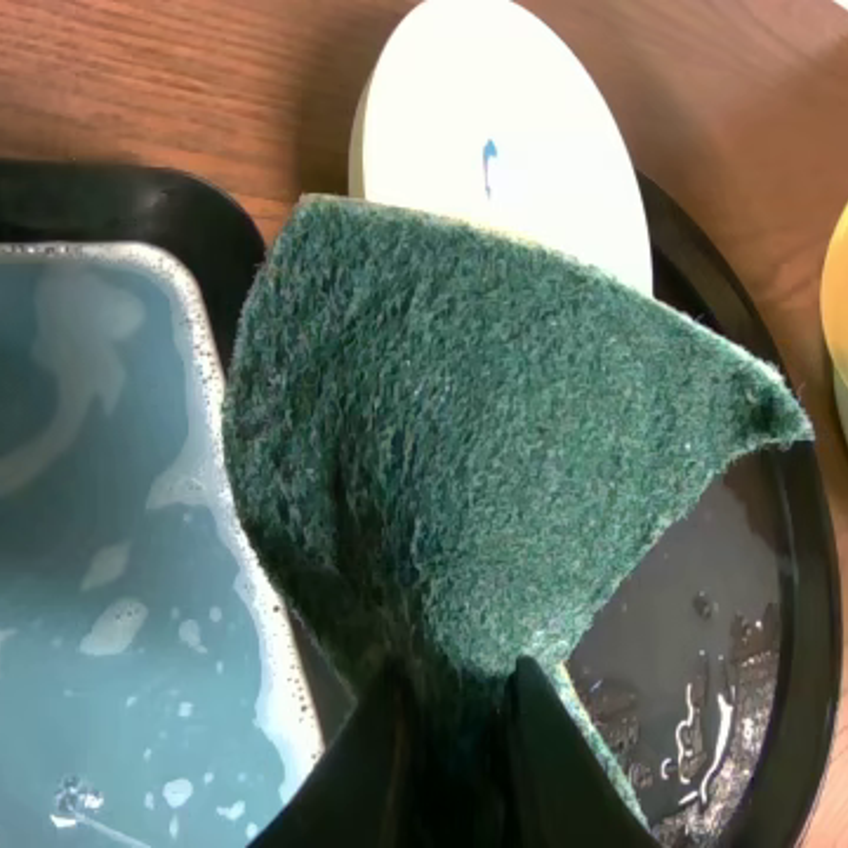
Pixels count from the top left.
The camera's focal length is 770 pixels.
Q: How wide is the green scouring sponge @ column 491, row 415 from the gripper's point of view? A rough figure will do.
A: 6 cm
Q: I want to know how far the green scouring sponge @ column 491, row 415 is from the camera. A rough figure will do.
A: 9 cm
